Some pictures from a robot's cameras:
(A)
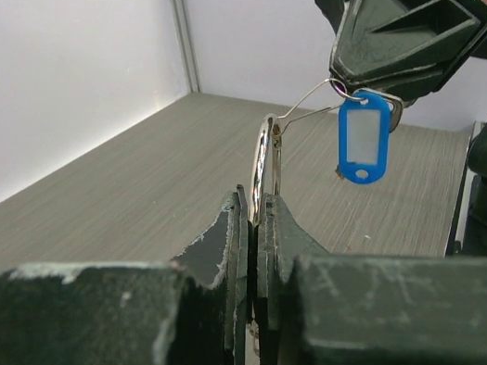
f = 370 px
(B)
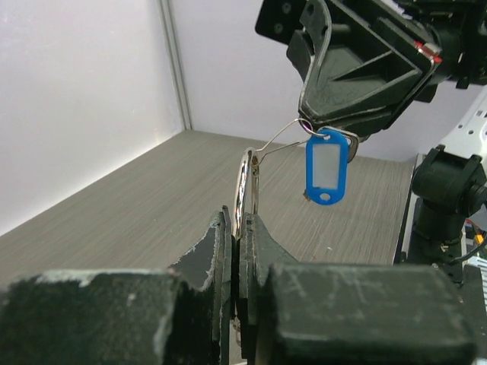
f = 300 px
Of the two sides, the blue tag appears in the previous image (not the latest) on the right.
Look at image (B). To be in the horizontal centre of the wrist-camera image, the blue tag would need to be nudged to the left.
